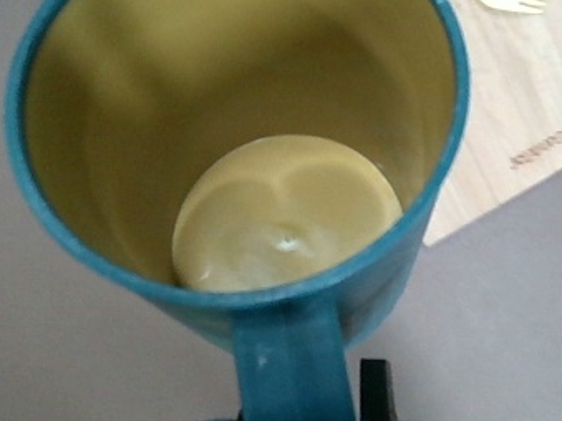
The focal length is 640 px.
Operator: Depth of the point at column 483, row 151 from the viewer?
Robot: Estimated at 45.4 centimeters.
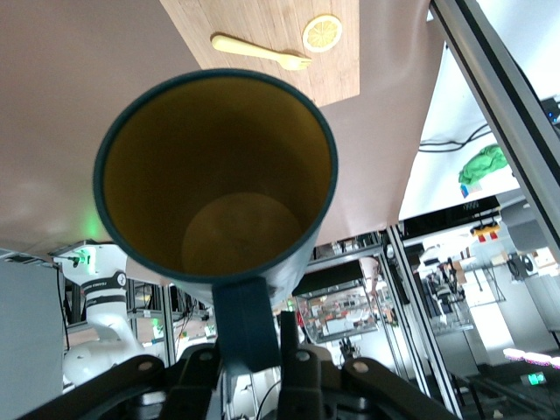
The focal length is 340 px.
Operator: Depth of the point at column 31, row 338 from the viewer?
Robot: Estimated at 121.4 centimeters.
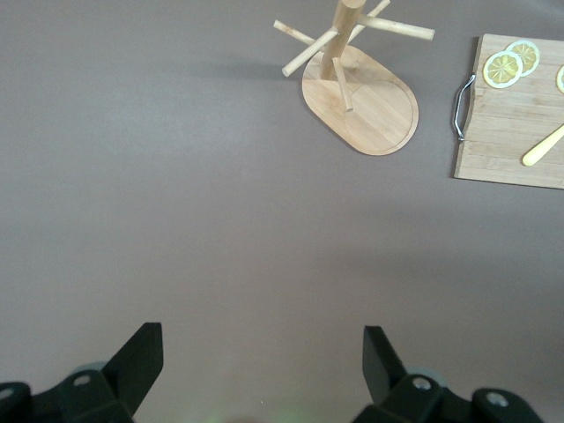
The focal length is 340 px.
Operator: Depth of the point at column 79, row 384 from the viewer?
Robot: Estimated at 10.1 centimeters.
